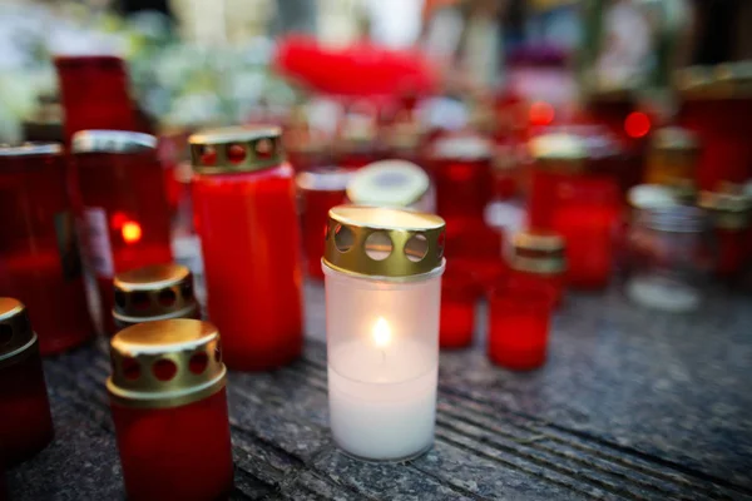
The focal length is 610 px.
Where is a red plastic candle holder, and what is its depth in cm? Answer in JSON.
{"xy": [248, 244], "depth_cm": 39.2}
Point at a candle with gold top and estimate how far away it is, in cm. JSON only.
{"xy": [384, 328], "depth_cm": 32.0}
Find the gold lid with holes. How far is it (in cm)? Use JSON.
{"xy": [384, 242], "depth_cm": 30.2}
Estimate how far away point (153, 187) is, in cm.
44.2
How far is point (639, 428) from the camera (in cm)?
36.2
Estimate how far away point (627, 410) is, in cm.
38.2
